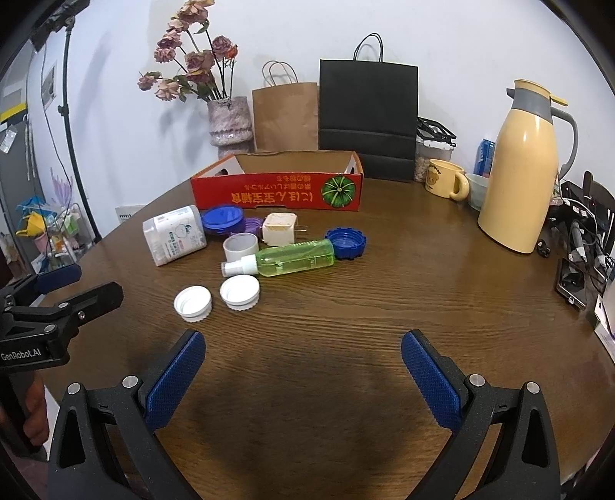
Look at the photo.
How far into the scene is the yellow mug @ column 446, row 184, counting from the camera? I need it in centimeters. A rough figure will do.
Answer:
I'd estimate 46 centimeters.
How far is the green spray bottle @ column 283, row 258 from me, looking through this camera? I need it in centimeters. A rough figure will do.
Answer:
Its depth is about 26 centimeters.
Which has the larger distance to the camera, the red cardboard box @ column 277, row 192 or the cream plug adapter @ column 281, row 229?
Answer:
I'd go with the red cardboard box.
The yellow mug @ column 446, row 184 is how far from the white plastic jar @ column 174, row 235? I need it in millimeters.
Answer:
561 millimeters
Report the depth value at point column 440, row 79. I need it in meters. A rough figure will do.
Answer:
Estimated at 0.44 meters.
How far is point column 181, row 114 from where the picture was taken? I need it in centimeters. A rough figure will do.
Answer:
It's roughly 67 centimeters from the lens.
